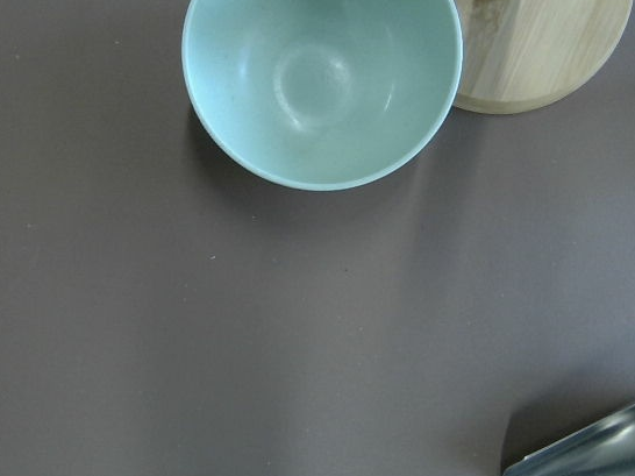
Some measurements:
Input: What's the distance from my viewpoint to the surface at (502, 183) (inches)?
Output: Roughly 12.5 inches.
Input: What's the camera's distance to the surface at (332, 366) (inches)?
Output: Roughly 12.6 inches from the viewpoint.
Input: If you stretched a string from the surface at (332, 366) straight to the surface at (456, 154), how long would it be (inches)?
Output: Estimated: 5.7 inches.
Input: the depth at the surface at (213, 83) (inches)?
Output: Somewhere near 10.9 inches.
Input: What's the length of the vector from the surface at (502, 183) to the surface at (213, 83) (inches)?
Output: Straight line: 6.9 inches.
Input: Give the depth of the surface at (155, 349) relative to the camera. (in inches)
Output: Approximately 12.6 inches.
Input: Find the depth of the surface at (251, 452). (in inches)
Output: About 12.7 inches from the camera.
